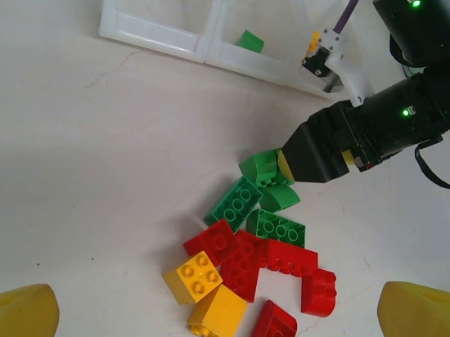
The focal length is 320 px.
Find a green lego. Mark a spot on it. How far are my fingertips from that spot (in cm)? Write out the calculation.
Where the fingertips would meet: at (216, 300), depth ≈ 9.4 cm
Green lego: at (237, 204), depth ≈ 33.1 cm
Ahead = object depth - fingertip depth = 33.1 - 9.4 = 23.7 cm
Right of the fingertips ≈ 2.5 cm
Down from the fingertips ≈ -1.0 cm
Straight-line distance = √(ahead² + right² + down²) = √(23.7² + 2.5² + (-1.0)²) = 23.9 cm
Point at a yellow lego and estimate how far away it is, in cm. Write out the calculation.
Pixel: (191, 280)
Edges: (183, 263), (203, 296)
Size in pixels = √((203 - 183)² + (296 - 263)²) = 39 px
Real size ≈ 3.1 cm
Distance from the camera = focal length · real size / size in pixels = 320 · 3.1 / 39 = 25.4 cm
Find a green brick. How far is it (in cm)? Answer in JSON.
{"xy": [249, 42], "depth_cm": 42.2}
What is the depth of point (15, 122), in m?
0.28
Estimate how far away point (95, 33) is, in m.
0.35
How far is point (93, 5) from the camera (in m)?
0.37
